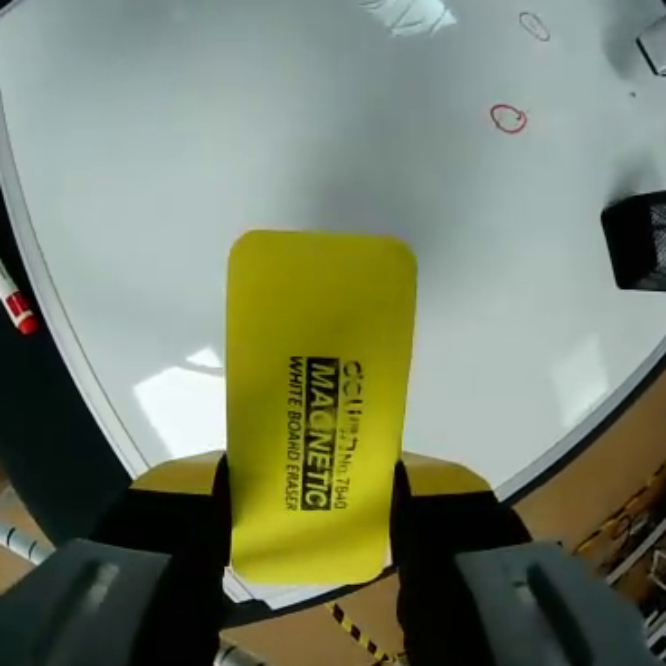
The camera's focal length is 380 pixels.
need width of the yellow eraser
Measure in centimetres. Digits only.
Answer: 4.7
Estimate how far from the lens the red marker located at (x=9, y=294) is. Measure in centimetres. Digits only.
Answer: 20.4
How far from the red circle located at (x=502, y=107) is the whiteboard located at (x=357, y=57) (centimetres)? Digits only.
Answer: 11.5
